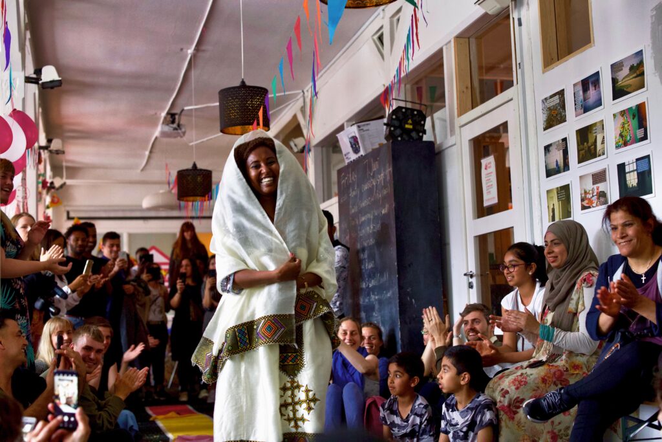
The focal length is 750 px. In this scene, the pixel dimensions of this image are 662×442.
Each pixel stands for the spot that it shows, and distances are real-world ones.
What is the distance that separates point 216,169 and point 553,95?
8.72 metres

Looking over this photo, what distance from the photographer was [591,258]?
327cm

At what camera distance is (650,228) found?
2.73 meters

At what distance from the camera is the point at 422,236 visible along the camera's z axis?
509 centimetres

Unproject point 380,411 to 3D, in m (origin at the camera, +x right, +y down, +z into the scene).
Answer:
(0.23, 0.89, 3.51)

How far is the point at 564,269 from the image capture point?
3246 mm

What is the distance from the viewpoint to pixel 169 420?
5.34 m

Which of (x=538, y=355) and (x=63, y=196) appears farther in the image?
(x=63, y=196)

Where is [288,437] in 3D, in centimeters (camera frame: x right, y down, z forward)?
(-13, 68, 238)

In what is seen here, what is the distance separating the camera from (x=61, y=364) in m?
2.21

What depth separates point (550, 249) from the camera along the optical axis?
3289mm

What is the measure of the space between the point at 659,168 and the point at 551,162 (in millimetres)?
842

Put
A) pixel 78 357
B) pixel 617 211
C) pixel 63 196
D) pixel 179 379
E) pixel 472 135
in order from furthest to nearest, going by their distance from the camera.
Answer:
1. pixel 63 196
2. pixel 179 379
3. pixel 472 135
4. pixel 617 211
5. pixel 78 357

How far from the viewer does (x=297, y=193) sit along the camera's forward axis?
8.41ft

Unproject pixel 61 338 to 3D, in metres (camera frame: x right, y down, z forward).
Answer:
(-0.87, 0.38, 2.44)

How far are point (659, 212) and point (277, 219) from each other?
5.45 ft

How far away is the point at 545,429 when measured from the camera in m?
2.92

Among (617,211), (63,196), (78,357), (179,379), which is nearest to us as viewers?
(78,357)

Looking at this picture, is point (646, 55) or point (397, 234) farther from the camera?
point (397, 234)

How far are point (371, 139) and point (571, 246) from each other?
2699mm

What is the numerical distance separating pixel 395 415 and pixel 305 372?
43.5 inches

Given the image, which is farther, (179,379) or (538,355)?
(179,379)

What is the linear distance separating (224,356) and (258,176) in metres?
0.61
